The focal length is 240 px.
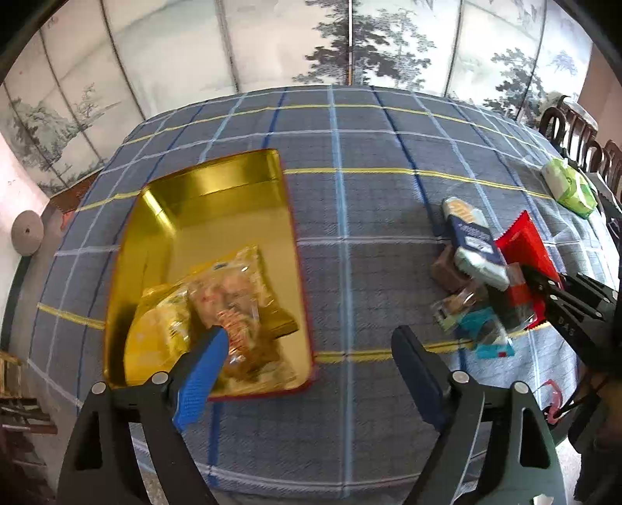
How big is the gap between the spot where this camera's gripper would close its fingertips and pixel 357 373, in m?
0.073

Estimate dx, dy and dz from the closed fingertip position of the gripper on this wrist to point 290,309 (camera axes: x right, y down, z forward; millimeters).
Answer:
(-16, 3, 68)

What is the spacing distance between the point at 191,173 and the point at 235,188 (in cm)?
5.9

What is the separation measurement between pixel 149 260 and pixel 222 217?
0.102 metres

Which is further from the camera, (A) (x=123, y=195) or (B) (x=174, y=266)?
(A) (x=123, y=195)

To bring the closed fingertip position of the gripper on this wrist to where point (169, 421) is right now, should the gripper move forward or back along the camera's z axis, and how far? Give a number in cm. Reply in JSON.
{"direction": "back", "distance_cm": 8.1}

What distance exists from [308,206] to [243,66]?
0.937m

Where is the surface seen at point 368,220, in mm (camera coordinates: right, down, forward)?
(61, -46, 241)

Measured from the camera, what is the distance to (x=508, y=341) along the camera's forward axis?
152 millimetres

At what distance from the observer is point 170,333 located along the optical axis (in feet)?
0.486

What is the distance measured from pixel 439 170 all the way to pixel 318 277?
0.767 feet

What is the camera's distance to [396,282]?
20.5 centimetres

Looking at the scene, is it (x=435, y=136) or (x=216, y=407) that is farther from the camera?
(x=435, y=136)

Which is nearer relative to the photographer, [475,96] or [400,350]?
[400,350]

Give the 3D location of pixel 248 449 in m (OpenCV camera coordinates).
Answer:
(-0.048, 0.143, 0.139)

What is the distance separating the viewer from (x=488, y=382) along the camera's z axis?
0.486 feet

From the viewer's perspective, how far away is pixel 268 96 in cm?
44.0

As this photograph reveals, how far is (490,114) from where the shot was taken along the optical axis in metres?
0.419

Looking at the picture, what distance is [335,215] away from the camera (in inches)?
9.73

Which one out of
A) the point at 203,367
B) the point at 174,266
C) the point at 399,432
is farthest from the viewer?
the point at 174,266

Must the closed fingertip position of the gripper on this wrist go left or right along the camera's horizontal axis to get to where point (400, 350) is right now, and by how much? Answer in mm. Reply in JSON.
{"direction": "right", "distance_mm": 40}

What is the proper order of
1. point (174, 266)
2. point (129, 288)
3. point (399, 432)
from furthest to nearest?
point (174, 266), point (129, 288), point (399, 432)

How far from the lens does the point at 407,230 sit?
0.232 metres

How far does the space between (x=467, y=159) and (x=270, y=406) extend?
0.420m

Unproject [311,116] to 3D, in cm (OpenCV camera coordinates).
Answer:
(0.4, -26.1, 36.7)

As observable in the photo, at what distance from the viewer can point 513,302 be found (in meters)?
0.150

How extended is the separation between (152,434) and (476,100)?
4.740 ft
